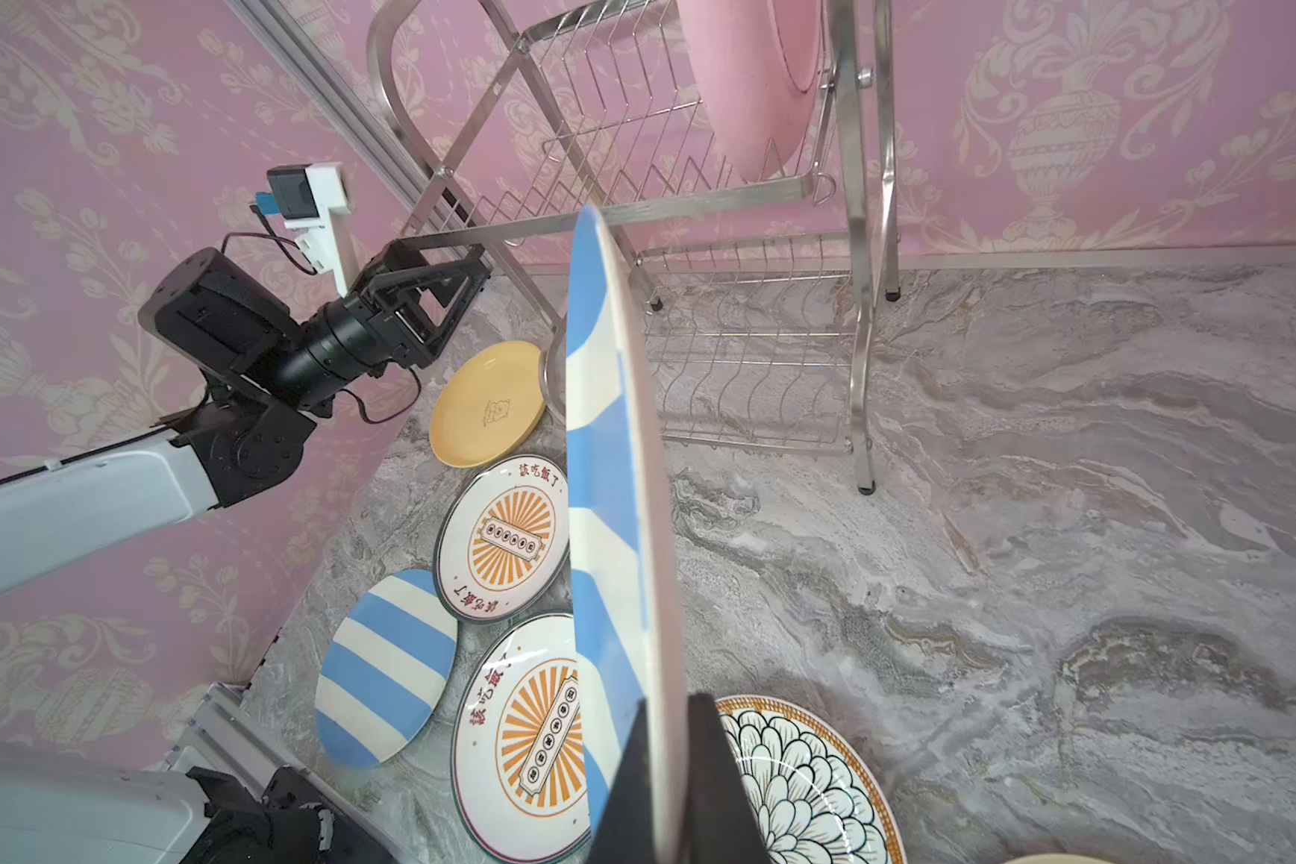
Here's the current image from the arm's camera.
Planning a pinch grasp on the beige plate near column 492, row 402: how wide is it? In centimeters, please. 20 centimeters.
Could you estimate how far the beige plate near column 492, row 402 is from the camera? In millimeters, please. 752 millimeters.
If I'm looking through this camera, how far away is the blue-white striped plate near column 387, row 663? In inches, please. 24 inches.
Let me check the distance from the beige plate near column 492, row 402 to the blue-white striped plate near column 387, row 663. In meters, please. 0.35 meters.
